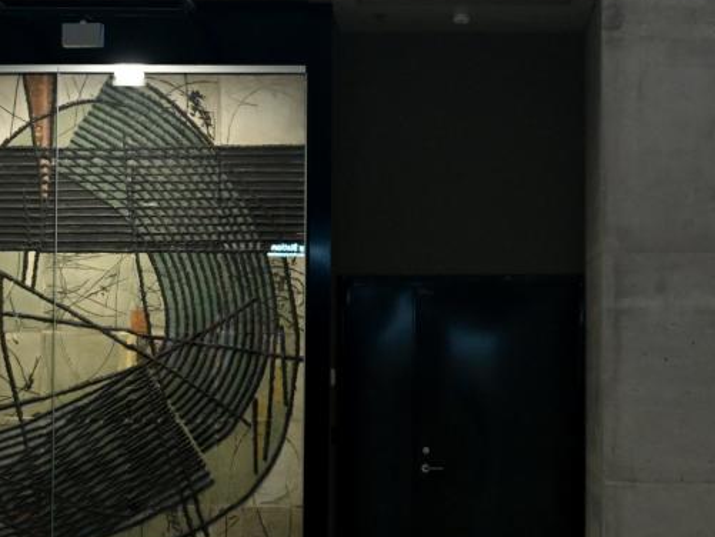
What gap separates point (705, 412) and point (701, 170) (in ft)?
4.14

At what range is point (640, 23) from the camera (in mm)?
9847

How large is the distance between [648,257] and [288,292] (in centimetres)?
198

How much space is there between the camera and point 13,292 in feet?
34.3

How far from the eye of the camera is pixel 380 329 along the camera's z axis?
12175mm

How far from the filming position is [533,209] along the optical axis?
477 inches

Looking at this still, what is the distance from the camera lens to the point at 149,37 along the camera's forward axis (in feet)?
34.3

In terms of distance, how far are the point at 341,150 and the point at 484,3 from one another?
85.0 inches

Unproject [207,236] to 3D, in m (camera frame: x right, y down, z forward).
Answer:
(-0.81, -0.18, 10.41)

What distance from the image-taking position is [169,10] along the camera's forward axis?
34.3ft

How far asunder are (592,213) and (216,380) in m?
2.30

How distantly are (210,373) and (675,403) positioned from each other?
2531 millimetres

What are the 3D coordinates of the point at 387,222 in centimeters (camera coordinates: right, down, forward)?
(19, -30, 1220)

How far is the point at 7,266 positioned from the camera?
10.4 m

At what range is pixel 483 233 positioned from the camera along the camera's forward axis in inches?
478

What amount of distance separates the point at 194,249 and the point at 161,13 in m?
1.30

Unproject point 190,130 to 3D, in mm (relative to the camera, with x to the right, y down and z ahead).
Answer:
(-911, -757, 10451)

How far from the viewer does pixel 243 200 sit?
410 inches
